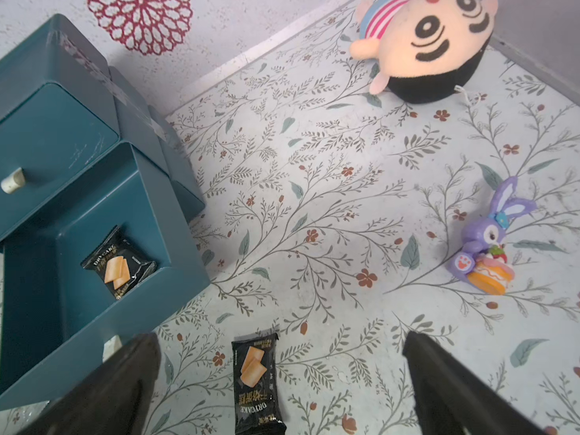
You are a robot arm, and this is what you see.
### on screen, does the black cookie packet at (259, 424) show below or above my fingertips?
Below.

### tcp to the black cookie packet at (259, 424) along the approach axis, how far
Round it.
About 7 cm.

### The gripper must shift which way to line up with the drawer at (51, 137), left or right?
Left.

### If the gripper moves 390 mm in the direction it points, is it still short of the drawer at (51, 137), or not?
No.

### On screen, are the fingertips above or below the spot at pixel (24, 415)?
Above.

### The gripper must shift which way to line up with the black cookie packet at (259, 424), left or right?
Left.

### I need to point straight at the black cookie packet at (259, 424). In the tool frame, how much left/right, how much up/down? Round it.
Left by 2 cm and down by 19 cm.

